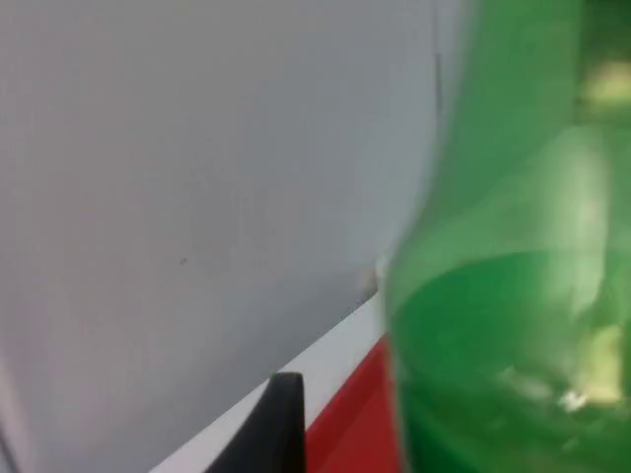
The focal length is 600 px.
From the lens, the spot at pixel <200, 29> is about 29.2 centimeters away.
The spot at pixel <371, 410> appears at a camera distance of 30.3 centimeters.
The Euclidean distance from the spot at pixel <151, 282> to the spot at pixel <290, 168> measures 11.6 centimeters.
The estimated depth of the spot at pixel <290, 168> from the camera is 37.2 centimeters.
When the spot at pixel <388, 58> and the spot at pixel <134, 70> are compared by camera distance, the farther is the spot at pixel <388, 58>.
